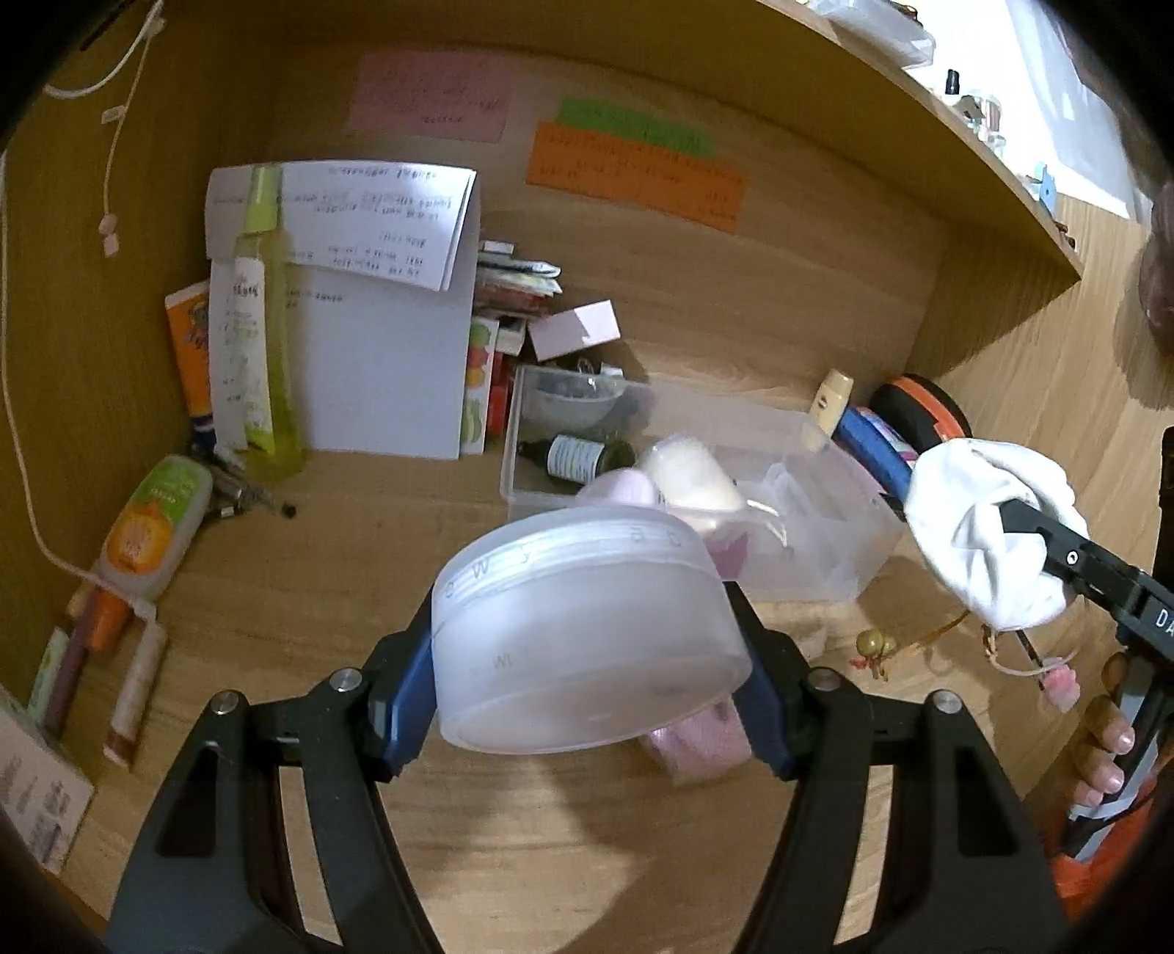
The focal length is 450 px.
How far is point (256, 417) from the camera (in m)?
0.246
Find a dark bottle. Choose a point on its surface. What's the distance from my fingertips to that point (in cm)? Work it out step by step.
Where the fingertips would meet: at (585, 592), depth ~ 13.1 cm
Dark bottle: at (569, 459), depth ~ 30.6 cm
Ahead = object depth - fingertip depth = 30.6 - 13.1 = 17.5 cm
Right of the fingertips ~ -1.1 cm
Down from the fingertips ~ -4.5 cm
Total distance = sqrt(ahead**2 + right**2 + down**2) = sqrt(17.5**2 + (-1.1)**2 + (-4.5)**2) = 18.1 cm
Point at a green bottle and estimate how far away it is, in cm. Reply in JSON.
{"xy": [263, 246], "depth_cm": 19.2}
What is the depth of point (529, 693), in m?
0.060
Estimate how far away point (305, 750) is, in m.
0.050
